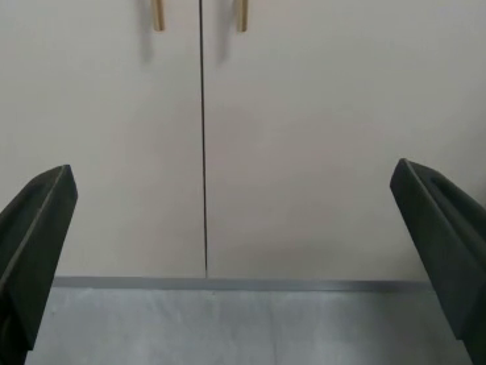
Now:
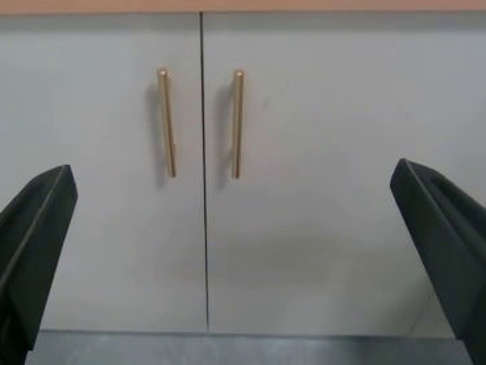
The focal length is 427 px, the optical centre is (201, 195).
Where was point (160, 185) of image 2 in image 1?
[146, 56]
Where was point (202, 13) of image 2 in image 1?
out of view
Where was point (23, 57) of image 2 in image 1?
out of view
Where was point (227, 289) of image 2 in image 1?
[229, 216]
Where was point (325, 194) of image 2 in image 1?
[354, 68]
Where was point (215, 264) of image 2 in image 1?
[215, 178]
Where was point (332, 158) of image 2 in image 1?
[365, 9]
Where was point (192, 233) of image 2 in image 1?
[187, 132]
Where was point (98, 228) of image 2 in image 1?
[70, 126]
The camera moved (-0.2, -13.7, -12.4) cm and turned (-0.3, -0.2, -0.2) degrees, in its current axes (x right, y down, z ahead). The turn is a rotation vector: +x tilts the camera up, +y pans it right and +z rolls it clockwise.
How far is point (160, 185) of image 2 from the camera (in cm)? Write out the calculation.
In image 1: (146, 56)
Lens distortion: small
With the camera's turn undone = (146, 56) rotated by (0.3, 0.2, 0.2) degrees = (148, 53)
Disparity in y = 53 - 185 = -132 px
Pixels from centre = 53 - 195 = -142 px
Depth = (focal length × move down - pixels from centre × move ahead) / disparity = (427 × (-13.7) - (-142) × (-12.4)) / (-132) = (-5849.9 - 1760.8) / (-132) = -7610.7 / (-132) = 57.7 cm
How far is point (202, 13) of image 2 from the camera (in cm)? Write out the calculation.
In image 1: out of view, so can't triangulate
Depth by eye ≈ 41.1 cm
